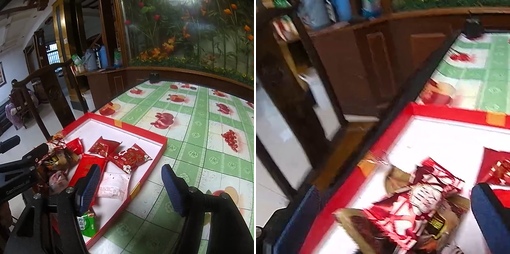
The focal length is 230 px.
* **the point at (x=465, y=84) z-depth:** 41.6 cm
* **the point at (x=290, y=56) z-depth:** 190.3 cm
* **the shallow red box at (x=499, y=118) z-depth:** 27.1 cm
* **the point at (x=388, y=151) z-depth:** 28.9 cm
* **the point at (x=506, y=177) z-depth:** 20.0 cm
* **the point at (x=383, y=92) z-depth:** 169.9 cm
